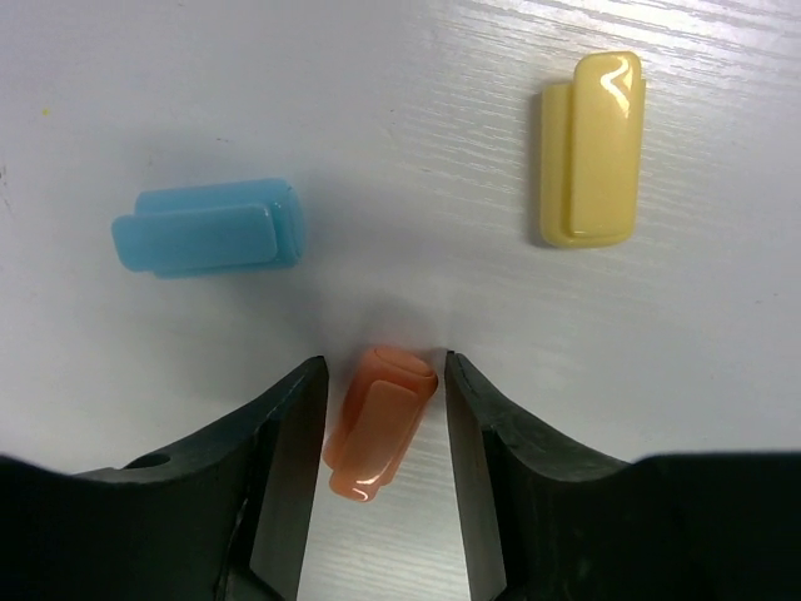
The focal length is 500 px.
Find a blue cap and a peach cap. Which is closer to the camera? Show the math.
Blue cap: at (207, 228), depth ≈ 12.1 cm
Peach cap: at (373, 432), depth ≈ 14.1 cm
Compare the depths: 12.1 < 14.1
Closer: blue cap
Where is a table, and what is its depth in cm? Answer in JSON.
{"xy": [376, 75], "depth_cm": 12.4}
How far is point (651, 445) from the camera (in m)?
0.157
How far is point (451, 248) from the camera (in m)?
0.138
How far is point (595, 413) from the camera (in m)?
0.154
